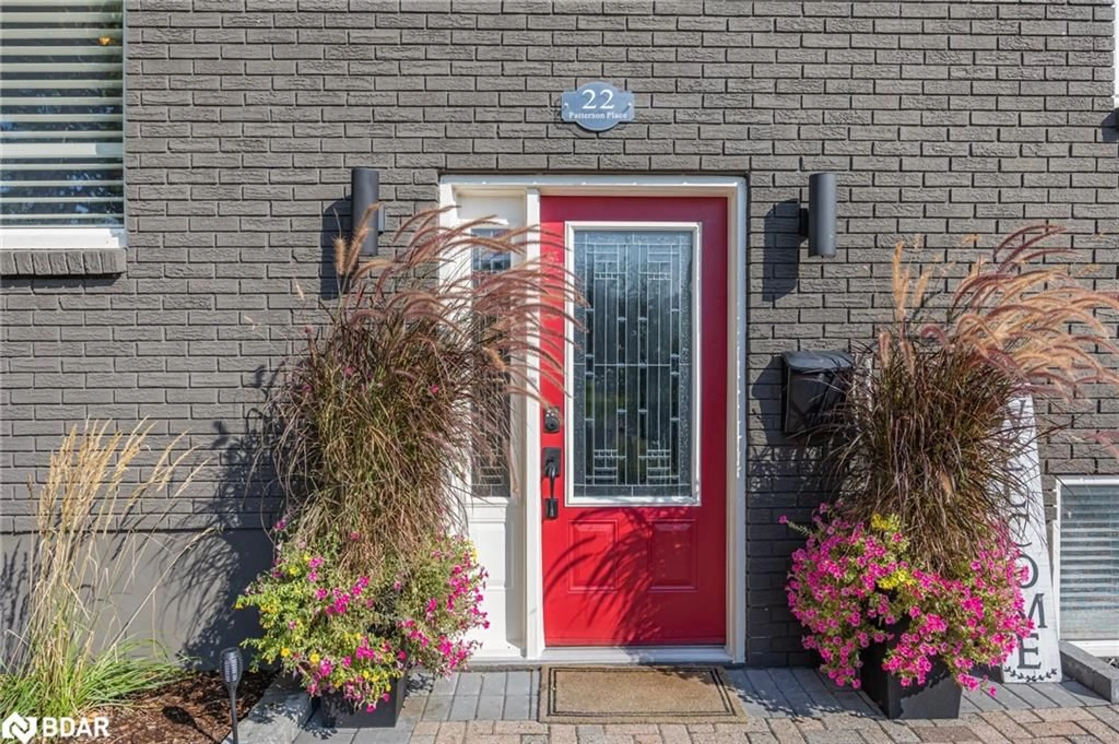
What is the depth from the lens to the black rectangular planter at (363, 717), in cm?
290.0
